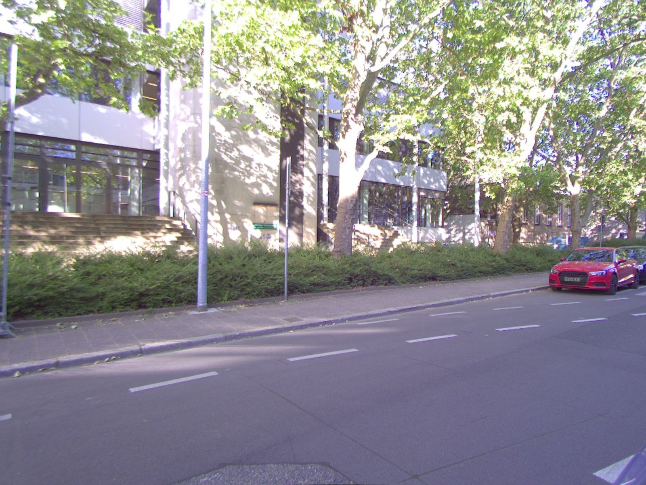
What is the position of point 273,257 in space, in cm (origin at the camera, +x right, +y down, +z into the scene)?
(-131, 39, 1080)

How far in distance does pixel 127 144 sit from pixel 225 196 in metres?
6.10

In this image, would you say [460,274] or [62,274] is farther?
[460,274]

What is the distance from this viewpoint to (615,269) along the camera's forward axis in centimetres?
1166

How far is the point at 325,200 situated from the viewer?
2148 cm

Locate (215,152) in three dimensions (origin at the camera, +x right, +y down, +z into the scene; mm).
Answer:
(-4445, -3604, 16826)

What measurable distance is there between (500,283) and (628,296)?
139 inches

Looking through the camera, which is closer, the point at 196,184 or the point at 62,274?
the point at 62,274

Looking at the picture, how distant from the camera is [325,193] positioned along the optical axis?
70.3 ft

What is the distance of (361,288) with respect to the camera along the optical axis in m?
10.9

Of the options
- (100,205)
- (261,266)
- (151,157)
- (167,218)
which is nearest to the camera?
(261,266)

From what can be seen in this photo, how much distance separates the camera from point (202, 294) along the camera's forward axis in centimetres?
806

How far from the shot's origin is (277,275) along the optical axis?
9541mm

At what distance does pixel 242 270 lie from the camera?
367 inches

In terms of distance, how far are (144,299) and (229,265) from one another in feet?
6.83

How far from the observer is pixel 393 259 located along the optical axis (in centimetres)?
1315

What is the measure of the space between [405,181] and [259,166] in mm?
16095

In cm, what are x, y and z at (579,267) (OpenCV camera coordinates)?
(786, 75, 1192)

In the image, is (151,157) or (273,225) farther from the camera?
(151,157)

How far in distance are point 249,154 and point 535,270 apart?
13.5 metres

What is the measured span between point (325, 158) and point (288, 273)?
1245cm

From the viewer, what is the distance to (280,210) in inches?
737

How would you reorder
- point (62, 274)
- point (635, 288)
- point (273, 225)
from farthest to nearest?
point (273, 225)
point (635, 288)
point (62, 274)
